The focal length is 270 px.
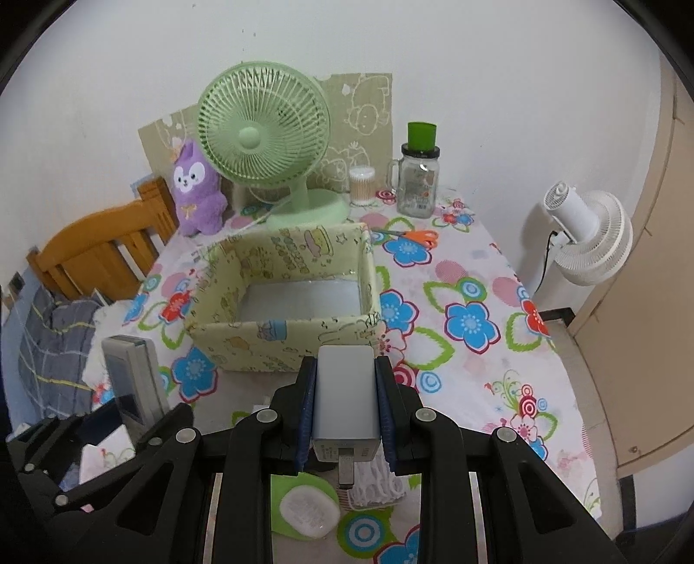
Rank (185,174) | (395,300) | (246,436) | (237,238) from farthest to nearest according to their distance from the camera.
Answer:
(185,174) > (395,300) > (237,238) > (246,436)

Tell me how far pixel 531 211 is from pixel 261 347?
83.2cm

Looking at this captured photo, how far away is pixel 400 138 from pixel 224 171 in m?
0.381

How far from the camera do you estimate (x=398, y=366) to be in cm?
30.1

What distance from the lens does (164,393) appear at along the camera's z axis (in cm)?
12.1

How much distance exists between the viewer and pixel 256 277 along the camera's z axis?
1.245 feet

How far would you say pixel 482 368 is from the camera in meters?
0.285

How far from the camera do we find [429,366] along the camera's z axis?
0.971ft

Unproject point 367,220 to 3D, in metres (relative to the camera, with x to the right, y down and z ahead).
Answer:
(0.044, -0.151, 0.509)

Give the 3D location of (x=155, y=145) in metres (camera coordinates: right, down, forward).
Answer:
(-0.462, -0.369, 0.445)

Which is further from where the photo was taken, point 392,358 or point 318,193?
point 318,193

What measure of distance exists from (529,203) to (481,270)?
1.548 feet

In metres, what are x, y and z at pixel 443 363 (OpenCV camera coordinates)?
(0.117, 0.079, 0.296)

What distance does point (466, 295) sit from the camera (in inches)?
14.30

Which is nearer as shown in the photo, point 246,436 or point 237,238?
point 246,436

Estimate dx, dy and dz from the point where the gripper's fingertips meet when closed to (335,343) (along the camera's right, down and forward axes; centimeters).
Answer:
(-1.0, 0.7, 12.1)

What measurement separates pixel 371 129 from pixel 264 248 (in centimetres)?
37.5

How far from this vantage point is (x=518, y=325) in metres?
0.319

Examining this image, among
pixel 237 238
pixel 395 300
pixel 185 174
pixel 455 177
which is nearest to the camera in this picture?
pixel 237 238

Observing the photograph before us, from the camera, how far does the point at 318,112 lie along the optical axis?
0.296m

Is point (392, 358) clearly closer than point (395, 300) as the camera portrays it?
Yes

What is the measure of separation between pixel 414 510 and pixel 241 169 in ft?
1.603

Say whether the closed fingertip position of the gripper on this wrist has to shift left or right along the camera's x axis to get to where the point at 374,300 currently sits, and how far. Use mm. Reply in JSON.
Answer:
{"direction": "right", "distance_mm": 26}

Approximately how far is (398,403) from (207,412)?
0.284 meters

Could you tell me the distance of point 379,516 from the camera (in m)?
0.190

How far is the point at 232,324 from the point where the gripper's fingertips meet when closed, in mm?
149

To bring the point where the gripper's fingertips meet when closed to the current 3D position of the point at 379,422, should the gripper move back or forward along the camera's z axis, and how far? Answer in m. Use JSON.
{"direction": "back", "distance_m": 0.038}
